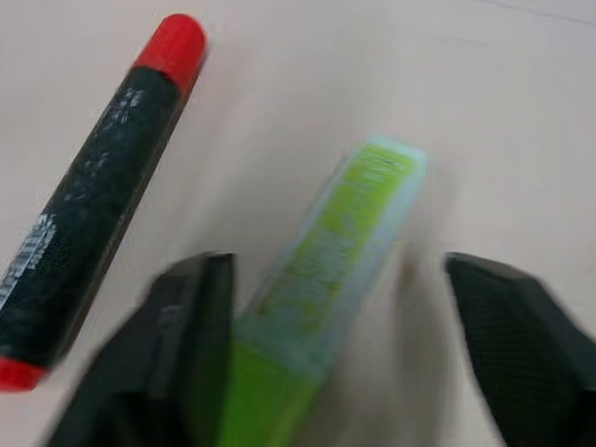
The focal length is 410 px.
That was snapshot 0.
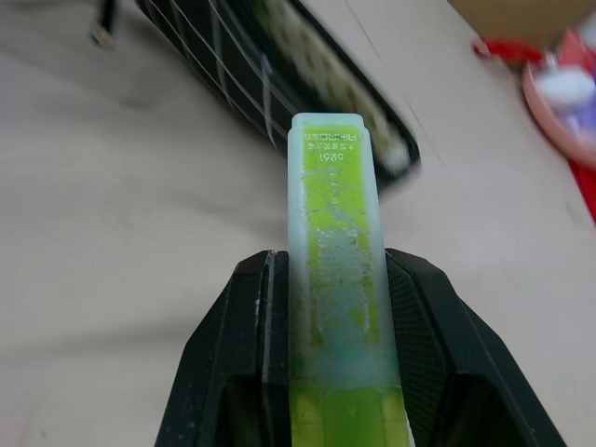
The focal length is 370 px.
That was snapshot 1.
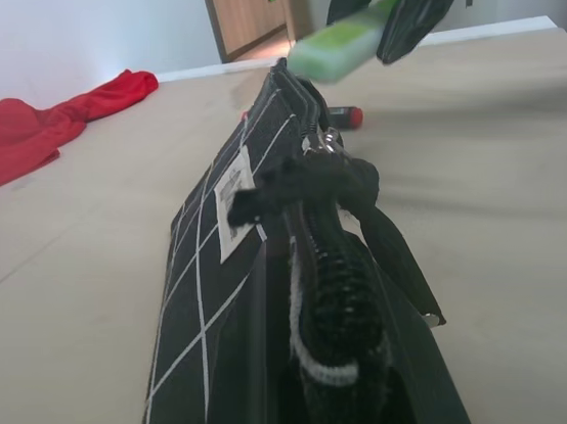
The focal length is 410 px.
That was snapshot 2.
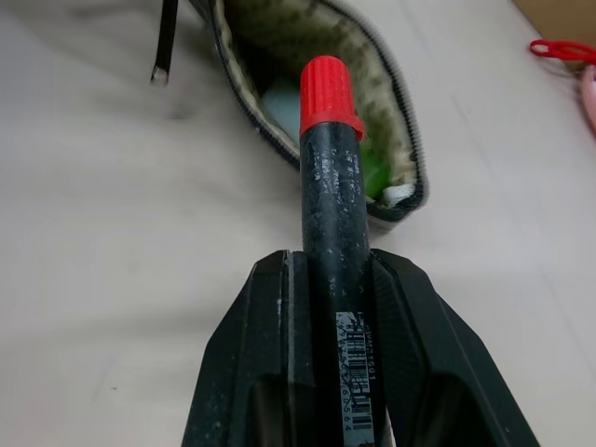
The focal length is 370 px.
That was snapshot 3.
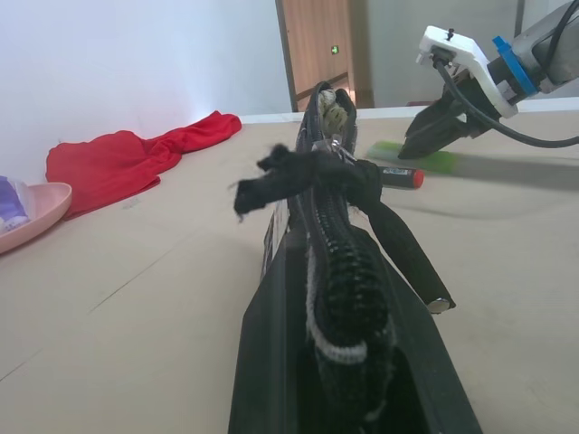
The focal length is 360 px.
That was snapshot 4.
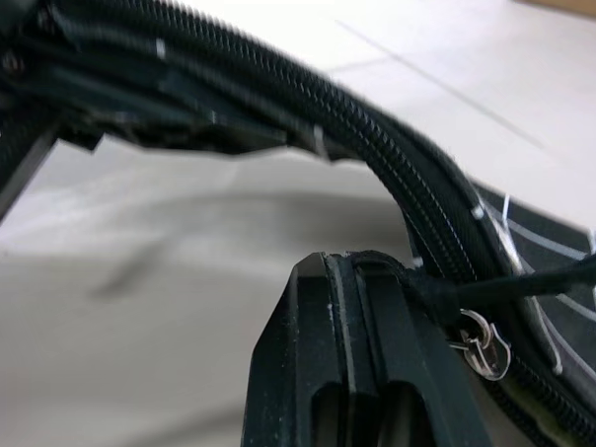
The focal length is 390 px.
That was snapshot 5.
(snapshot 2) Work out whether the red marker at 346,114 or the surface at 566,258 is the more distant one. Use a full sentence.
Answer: Measured from the camera, the farther of the red marker at 346,114 and the surface at 566,258 is the red marker at 346,114.
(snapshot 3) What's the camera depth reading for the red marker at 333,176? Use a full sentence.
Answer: The scene depth at the red marker at 333,176 is 97 mm.
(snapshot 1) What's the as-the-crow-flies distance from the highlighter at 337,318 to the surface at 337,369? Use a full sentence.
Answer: As the crow flies, the highlighter at 337,318 to the surface at 337,369 is 11 mm.
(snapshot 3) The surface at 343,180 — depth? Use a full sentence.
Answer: The surface at 343,180 is at a depth of 97 mm.
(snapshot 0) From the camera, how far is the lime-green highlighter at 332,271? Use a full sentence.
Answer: The range from the camera to the lime-green highlighter at 332,271 is 109 mm.
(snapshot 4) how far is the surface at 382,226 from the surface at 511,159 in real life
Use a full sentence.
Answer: A straight line from the surface at 511,159 to the surface at 382,226 would be 335 mm long.
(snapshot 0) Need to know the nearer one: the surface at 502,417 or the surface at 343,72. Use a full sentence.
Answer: Looking at the surface at 502,417 and the surface at 343,72, what sits nearer the lens is the surface at 502,417.
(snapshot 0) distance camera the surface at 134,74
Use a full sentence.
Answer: The surface at 134,74 has a depth from the camera of 129 mm.
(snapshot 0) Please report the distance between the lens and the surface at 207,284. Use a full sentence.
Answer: The surface at 207,284 lies at roughly 77 mm from the camera.
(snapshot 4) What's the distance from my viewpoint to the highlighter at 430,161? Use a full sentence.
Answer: The distance from the camera to the highlighter at 430,161 comes out to 396 mm.
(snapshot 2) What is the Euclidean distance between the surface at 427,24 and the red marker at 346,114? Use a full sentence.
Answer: The surface at 427,24 and the red marker at 346,114 are 153 mm apart.
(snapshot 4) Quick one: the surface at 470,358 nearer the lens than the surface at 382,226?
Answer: No.
